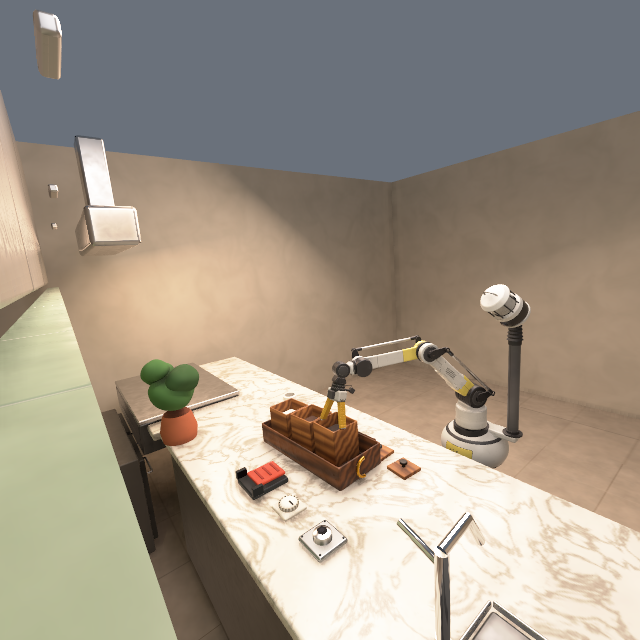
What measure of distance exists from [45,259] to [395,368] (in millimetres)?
4703

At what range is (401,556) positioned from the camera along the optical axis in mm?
1115

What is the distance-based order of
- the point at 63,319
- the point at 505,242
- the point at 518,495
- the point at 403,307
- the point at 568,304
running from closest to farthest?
the point at 63,319, the point at 518,495, the point at 568,304, the point at 505,242, the point at 403,307

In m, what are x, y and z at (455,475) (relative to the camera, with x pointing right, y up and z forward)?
(0.597, -0.686, 1.491)

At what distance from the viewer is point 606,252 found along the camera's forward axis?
3.482m

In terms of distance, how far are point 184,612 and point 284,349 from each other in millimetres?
2898

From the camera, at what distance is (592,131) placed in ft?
11.183

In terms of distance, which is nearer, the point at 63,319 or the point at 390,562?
the point at 63,319

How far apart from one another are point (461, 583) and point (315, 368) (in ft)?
12.697

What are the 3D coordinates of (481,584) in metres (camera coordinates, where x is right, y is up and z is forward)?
(0.479, -0.784, 1.002)

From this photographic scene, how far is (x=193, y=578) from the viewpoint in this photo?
2.095 m

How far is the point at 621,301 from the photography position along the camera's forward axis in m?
3.454

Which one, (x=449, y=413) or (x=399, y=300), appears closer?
(x=449, y=413)

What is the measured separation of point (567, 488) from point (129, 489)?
10.402 feet

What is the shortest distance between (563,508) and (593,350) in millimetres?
3241

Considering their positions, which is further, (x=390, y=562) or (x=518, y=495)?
(x=518, y=495)

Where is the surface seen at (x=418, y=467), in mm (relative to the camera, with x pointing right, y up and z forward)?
(448, -671, 1537)

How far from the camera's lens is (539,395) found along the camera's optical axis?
4.218 meters

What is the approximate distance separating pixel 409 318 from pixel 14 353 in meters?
5.590

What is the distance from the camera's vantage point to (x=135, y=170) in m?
3.255

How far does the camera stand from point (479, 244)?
14.746 feet

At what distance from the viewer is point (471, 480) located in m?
1.451

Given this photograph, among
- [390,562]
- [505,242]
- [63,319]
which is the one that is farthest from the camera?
[505,242]
